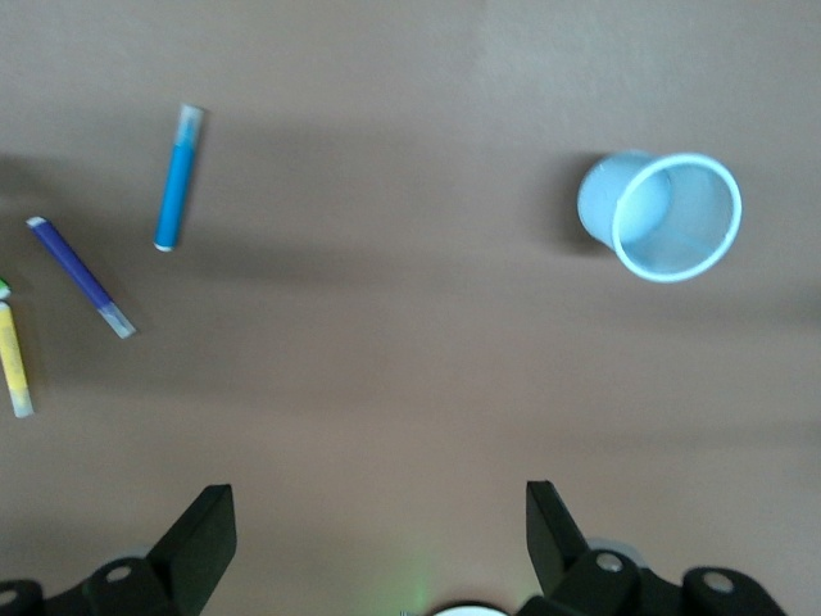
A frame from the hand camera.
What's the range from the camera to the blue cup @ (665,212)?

43.6 centimetres

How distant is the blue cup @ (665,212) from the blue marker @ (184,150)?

42.2 centimetres

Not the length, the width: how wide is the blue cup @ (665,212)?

11.9 centimetres

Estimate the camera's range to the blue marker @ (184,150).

42.3 centimetres

